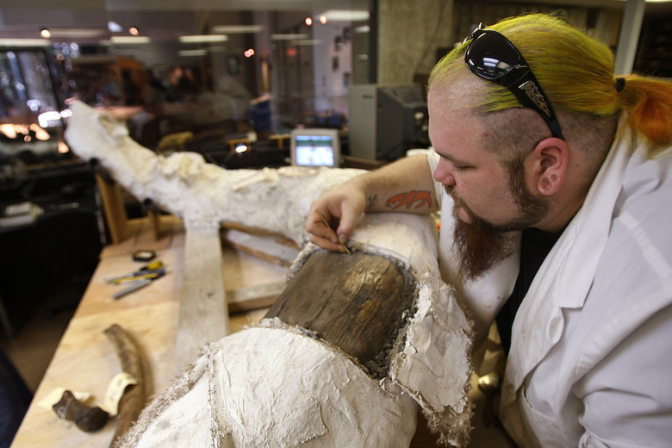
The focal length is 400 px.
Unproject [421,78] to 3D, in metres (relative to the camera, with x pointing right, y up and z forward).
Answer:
(0.85, 1.44, 3.99)

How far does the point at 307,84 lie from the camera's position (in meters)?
4.20

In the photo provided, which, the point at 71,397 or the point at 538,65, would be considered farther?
the point at 71,397

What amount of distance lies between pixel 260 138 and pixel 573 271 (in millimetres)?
3237

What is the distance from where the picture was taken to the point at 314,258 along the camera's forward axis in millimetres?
1332

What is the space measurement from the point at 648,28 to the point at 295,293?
155 centimetres

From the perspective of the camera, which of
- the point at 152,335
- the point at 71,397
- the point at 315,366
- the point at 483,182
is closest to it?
the point at 315,366

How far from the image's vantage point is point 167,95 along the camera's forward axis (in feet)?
12.4

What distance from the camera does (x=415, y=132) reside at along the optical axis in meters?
3.32

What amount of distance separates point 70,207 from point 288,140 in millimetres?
1812

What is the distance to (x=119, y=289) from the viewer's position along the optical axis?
218 cm

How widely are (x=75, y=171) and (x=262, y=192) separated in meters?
2.49

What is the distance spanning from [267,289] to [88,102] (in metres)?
2.79

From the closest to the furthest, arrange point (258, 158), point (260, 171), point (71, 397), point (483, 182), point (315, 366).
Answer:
point (315, 366), point (483, 182), point (71, 397), point (260, 171), point (258, 158)

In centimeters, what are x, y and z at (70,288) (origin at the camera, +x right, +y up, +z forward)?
(-256, -62, 388)

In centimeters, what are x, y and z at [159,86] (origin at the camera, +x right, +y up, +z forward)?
(-164, 128, 374)

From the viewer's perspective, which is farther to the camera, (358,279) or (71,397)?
(71,397)

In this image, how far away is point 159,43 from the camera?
11.9ft

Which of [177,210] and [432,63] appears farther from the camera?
[432,63]

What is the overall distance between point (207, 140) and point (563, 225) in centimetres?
321

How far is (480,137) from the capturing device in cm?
97

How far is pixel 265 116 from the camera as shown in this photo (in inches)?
162

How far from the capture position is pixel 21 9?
3.16 metres
